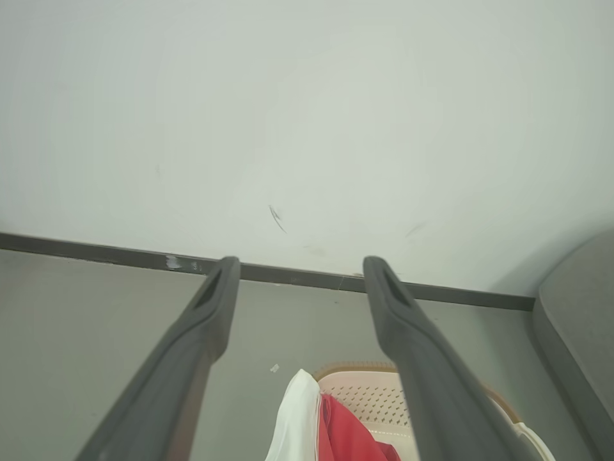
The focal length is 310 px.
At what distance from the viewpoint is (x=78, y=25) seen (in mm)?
348

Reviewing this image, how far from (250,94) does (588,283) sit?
601 mm

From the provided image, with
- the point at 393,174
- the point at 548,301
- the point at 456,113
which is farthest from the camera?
the point at 548,301

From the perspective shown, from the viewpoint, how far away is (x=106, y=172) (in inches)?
19.12

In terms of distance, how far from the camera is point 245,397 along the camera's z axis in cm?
46.2

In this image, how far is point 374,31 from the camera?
0.35 metres

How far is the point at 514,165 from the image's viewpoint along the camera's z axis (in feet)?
1.53

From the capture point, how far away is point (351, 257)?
61.1cm

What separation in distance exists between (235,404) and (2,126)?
20.83 inches

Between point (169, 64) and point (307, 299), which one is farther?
point (307, 299)

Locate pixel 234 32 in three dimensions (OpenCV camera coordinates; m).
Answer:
(-0.085, -0.231, 0.355)

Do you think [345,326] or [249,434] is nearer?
[249,434]

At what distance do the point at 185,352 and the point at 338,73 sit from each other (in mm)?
392

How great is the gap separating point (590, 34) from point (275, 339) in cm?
60.5

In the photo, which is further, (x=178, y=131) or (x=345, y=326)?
(x=345, y=326)

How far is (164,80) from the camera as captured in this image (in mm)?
392

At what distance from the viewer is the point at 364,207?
526 millimetres

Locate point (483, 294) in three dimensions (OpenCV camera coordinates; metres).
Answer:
(0.385, 0.139, 0.679)

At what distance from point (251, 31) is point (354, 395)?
469 mm

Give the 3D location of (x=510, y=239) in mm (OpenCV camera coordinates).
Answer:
(376, 17, 571)

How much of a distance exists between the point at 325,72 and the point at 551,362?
2.111 ft

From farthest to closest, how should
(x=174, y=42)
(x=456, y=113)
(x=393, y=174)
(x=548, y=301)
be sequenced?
(x=548, y=301) → (x=393, y=174) → (x=456, y=113) → (x=174, y=42)

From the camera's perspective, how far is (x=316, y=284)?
0.64 metres
